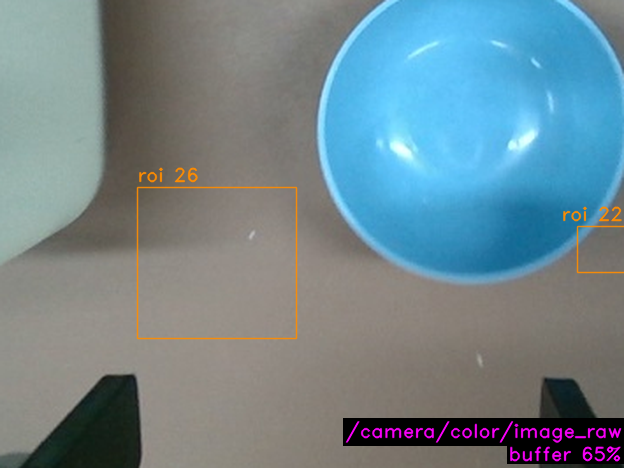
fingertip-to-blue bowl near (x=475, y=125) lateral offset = right by 5.5 cm
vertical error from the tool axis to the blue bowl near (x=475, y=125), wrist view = up by 6.4 cm
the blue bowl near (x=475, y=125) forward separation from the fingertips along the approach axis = 17.0 cm
